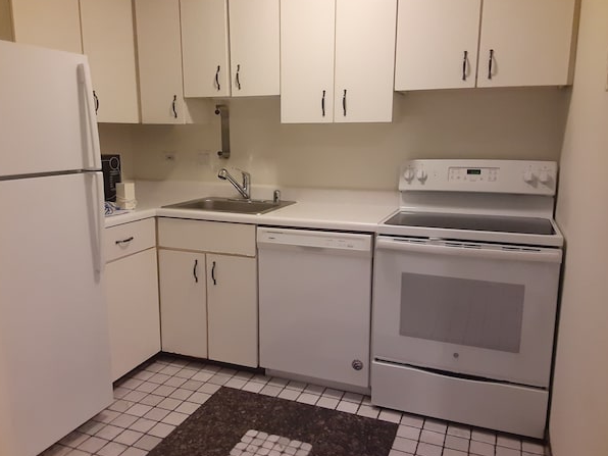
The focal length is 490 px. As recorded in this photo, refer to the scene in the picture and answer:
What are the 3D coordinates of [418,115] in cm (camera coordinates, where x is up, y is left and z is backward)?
(62, -63, -274)

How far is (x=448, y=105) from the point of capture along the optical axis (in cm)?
268

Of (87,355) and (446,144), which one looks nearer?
(87,355)

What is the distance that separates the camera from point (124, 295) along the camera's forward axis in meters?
2.58

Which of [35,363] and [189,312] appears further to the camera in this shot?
[189,312]

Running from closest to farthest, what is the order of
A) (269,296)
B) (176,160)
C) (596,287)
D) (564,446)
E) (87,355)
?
(596,287) → (564,446) → (87,355) → (269,296) → (176,160)

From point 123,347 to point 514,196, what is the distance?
2.18 meters

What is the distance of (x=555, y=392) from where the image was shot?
6.67 feet

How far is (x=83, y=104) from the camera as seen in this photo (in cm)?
203

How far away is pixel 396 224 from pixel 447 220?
31 cm

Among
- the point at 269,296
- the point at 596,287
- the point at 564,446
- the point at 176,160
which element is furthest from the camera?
the point at 176,160

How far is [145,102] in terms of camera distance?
300cm

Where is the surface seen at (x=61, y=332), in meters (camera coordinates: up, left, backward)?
(-0.43, 1.00, -2.02)

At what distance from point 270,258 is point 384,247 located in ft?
2.04

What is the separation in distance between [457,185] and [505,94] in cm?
52

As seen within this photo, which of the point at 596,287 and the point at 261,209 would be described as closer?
the point at 596,287

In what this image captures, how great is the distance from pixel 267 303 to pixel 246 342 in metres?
0.27

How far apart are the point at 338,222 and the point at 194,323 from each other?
1064 mm

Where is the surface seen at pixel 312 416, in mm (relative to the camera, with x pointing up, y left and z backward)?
(-907, -41, -2367)

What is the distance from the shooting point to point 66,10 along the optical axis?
2.47m

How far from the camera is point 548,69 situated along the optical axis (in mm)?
2200

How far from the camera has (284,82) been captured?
2.66 meters

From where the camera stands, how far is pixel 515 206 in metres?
2.56
